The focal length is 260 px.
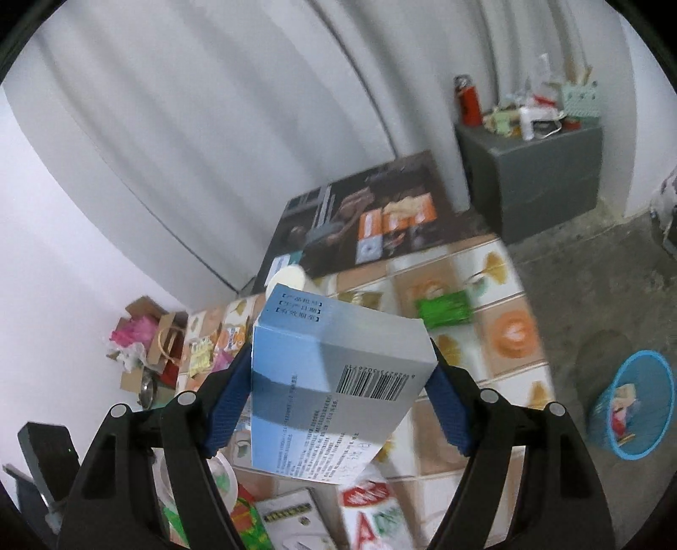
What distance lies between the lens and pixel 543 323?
0.613 m

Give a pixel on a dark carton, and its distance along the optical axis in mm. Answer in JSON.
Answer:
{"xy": [360, 220], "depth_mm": 630}

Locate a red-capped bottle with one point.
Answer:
(372, 516)

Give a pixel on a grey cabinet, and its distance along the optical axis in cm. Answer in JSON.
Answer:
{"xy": [538, 186], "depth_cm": 62.9}

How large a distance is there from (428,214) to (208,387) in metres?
0.543

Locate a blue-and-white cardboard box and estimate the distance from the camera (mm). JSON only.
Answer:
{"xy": [334, 394], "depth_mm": 99}

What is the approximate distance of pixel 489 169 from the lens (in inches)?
26.12

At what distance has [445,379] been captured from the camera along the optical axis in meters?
0.083

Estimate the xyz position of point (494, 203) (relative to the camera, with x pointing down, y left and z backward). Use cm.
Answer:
(-26.6, -55.4, -75.9)

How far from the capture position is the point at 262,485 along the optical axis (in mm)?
274

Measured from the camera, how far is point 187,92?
25.79 inches

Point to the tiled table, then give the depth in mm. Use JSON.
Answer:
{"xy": [512, 334], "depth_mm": 257}

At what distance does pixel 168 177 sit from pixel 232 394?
1183mm

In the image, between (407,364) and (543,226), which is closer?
(407,364)

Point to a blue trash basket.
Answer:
[635, 411]

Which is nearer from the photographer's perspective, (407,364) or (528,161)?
(407,364)

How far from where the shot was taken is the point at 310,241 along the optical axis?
2.217 ft

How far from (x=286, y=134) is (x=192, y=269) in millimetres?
828

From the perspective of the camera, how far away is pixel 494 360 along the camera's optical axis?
252 millimetres

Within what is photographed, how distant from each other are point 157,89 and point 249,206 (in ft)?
2.229

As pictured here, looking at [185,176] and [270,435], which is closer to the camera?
[270,435]

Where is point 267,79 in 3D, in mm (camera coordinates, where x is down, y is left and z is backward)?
(-688, 233, -680)

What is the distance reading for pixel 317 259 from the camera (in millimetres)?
616
